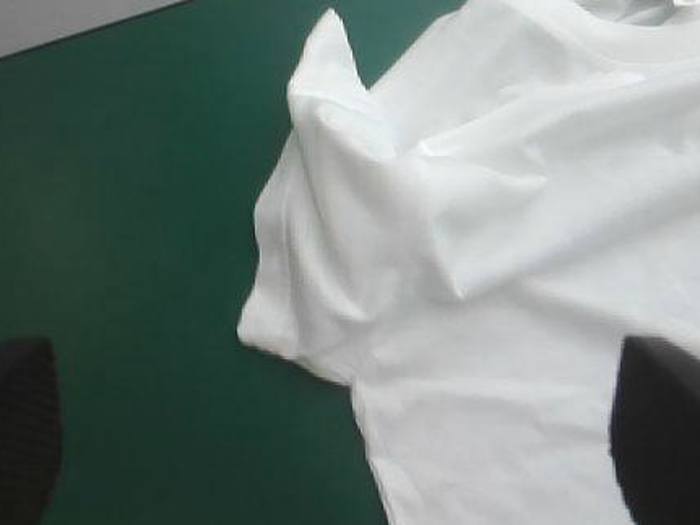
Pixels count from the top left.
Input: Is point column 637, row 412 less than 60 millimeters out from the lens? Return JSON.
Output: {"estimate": false}
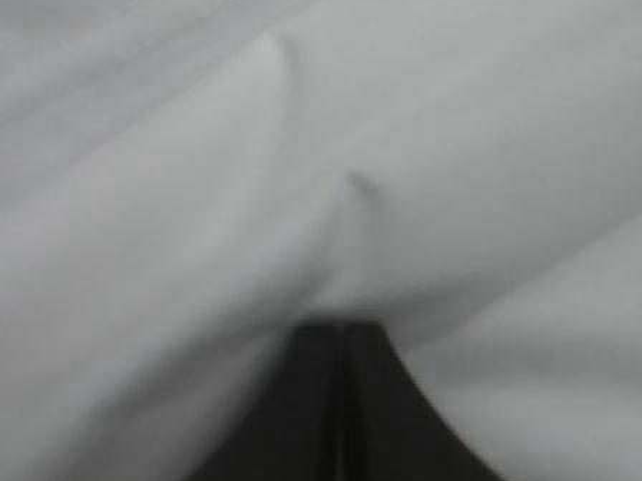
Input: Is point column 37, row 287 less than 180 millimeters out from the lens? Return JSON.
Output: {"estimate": true}
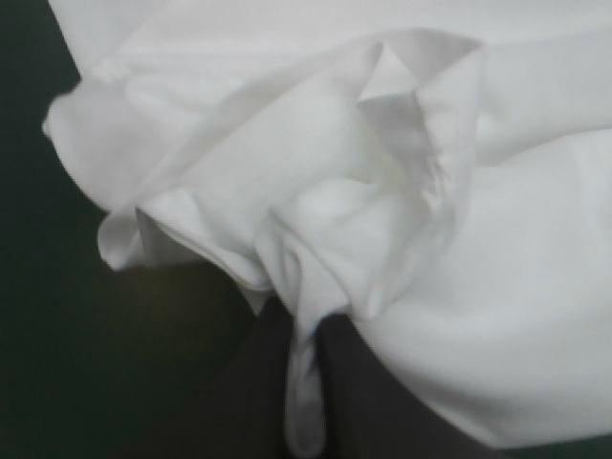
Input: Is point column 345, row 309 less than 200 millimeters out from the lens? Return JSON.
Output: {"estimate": true}
